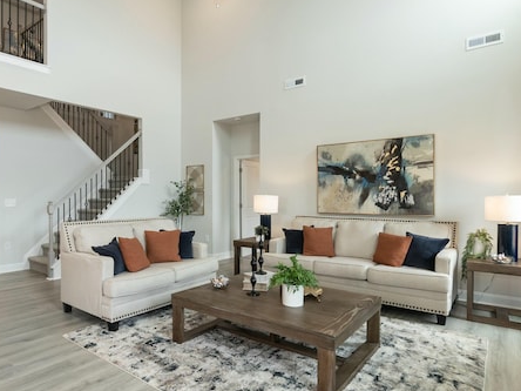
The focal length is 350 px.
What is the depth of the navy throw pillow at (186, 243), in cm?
447.7
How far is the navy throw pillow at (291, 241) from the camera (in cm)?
500.0
